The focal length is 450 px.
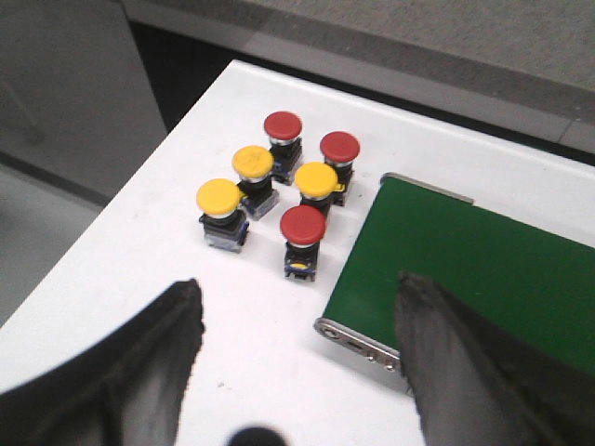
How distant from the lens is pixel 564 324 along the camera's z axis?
0.33 metres

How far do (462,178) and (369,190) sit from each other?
0.10 meters

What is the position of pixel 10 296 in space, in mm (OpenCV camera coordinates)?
(-760, 250, 1214)

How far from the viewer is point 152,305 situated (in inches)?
3.99

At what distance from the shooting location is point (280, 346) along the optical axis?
1.278ft

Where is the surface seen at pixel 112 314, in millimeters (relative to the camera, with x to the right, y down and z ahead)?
(-165, 99, 406)

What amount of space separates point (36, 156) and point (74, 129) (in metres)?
0.35

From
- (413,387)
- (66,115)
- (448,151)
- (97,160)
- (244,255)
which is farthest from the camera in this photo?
(97,160)

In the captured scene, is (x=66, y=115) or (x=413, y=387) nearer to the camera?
(x=413, y=387)

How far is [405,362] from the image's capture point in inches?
4.46

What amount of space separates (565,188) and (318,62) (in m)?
0.31

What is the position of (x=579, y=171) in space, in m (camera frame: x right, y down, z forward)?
(0.304, -0.034, 0.497)

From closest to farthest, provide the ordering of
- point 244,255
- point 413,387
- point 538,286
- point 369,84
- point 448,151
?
1. point 413,387
2. point 538,286
3. point 244,255
4. point 448,151
5. point 369,84

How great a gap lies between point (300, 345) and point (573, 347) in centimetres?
20.3

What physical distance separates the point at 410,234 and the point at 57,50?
2.414ft

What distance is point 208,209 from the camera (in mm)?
382

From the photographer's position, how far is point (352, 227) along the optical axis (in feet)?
1.50

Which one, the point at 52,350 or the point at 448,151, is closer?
the point at 52,350

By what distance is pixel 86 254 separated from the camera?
0.44 meters

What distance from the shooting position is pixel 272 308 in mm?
409

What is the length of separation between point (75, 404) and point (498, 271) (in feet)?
1.14

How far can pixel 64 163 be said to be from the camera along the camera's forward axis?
49.72 inches
